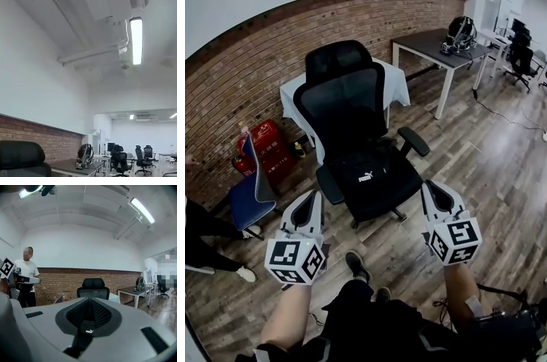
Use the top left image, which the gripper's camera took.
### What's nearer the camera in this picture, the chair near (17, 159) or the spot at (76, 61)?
That would be the chair near (17, 159).

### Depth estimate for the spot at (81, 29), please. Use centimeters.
About 223.5 cm.

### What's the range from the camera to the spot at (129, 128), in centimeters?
Roughly 587.2 cm.

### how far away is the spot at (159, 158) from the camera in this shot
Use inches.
Close to 190.2 in.

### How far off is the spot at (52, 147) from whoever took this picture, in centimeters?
Close to 182.5 cm.

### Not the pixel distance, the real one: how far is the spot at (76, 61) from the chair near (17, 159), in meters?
Approximately 2.074 m.

